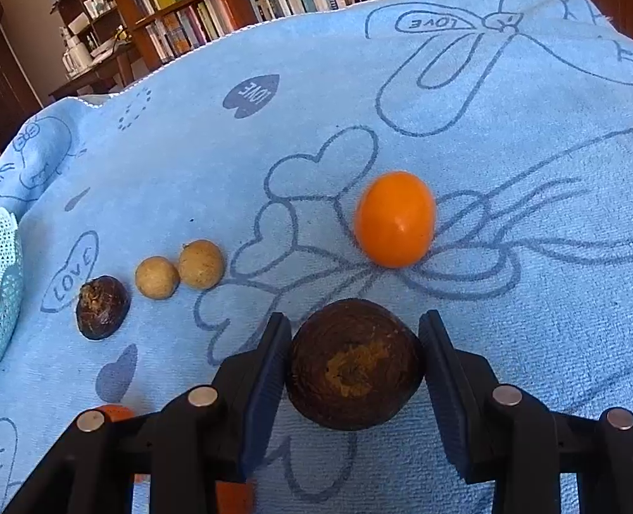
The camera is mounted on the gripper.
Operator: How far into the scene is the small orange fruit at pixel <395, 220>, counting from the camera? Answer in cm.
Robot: 15.7 centimetres
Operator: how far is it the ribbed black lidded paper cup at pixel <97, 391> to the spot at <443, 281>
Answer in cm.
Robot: The camera can't see the ribbed black lidded paper cup from here.
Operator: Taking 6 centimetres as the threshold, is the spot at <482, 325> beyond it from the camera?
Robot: yep
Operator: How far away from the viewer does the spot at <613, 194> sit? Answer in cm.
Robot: 14.8 centimetres
